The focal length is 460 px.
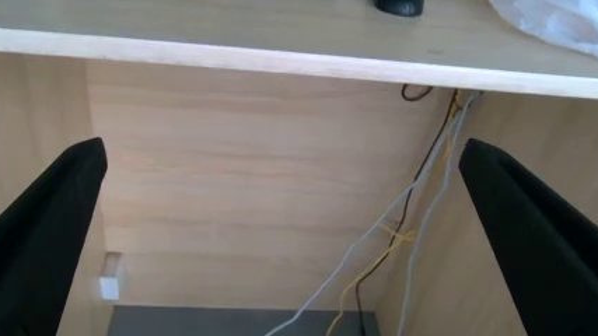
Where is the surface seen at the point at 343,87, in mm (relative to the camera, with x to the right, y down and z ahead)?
(78, -145, 827)

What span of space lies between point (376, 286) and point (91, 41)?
98.7cm

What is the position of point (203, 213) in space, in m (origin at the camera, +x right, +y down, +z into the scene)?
(-0.206, 0.098, 0.949)

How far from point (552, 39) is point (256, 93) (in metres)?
0.474

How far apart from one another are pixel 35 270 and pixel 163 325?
43.78 inches

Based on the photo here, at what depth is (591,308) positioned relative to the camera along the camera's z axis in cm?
8.4

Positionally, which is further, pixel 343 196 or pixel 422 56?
pixel 343 196

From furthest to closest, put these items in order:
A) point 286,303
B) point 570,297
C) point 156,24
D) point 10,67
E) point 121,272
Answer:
point 286,303 → point 121,272 → point 10,67 → point 156,24 → point 570,297

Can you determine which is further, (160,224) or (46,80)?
(160,224)

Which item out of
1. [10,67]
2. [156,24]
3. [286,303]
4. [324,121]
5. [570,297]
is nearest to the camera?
[570,297]

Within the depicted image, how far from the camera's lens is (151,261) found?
101.3 centimetres

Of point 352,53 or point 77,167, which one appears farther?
point 352,53

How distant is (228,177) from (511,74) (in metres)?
0.622

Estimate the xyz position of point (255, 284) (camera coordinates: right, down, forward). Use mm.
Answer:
(-110, 289, 1105)

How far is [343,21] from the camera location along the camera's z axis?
1.352ft

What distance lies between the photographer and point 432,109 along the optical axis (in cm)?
87.5

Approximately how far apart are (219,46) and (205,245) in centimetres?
74.3

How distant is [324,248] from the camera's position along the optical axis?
1062mm

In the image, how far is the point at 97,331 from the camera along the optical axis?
0.966 meters

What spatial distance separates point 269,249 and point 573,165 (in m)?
0.624

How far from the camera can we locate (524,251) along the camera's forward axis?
0.340 feet

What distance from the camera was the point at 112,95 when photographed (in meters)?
0.753

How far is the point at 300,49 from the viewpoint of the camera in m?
0.344
